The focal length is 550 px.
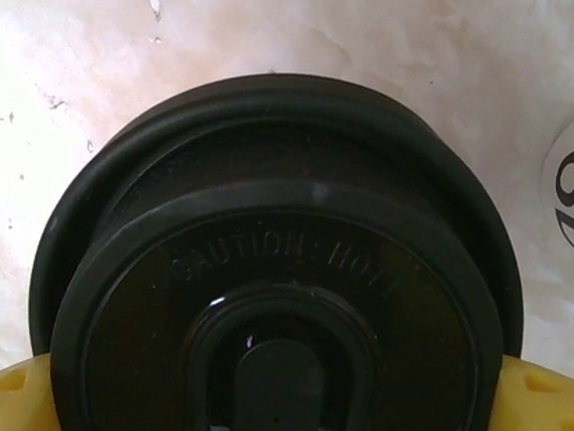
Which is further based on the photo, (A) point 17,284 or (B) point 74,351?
(A) point 17,284

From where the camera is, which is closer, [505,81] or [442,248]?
[442,248]

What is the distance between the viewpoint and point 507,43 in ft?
0.65

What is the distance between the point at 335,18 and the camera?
193 mm

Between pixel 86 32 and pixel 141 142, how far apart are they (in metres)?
0.12

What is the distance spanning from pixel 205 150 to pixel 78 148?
0.13 m

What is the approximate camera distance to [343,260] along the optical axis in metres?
0.08

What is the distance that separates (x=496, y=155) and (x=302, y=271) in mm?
154

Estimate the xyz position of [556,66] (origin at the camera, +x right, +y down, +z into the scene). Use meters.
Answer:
(0.100, -0.055, 0.201)

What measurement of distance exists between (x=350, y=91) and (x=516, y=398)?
0.05 m

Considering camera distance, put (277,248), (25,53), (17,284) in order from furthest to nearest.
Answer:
1. (17,284)
2. (25,53)
3. (277,248)

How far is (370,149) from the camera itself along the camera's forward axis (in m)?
0.09

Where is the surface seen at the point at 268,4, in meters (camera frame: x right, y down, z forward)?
(-0.006, -0.075, 0.190)

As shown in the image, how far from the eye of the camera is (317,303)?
0.08 m

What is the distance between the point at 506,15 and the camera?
0.641ft

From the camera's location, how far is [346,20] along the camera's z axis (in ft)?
0.63

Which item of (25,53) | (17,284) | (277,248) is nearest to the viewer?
(277,248)

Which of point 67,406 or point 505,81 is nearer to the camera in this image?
point 67,406

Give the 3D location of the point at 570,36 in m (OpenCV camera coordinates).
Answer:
(0.104, -0.066, 0.198)

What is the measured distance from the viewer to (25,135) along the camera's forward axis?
0.20 metres

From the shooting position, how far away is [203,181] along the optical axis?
0.08 m

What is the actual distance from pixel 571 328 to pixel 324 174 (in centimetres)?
19.5

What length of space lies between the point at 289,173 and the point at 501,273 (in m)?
0.04
